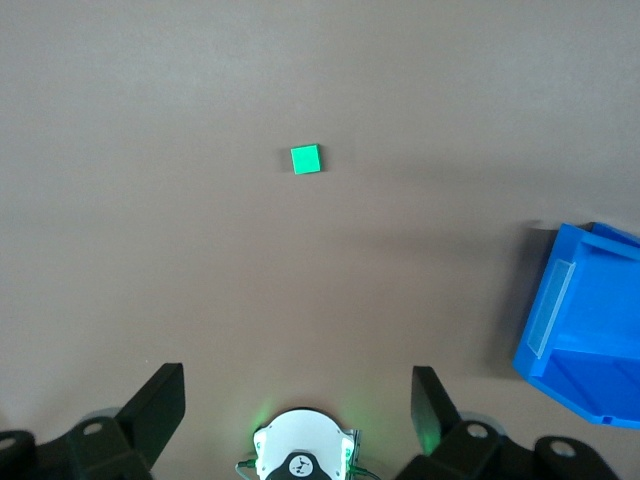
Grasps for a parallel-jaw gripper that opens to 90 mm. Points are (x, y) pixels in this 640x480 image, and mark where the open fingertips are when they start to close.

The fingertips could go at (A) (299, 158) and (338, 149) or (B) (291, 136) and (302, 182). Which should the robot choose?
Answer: B

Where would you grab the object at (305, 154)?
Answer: [[288, 161], [327, 154]]

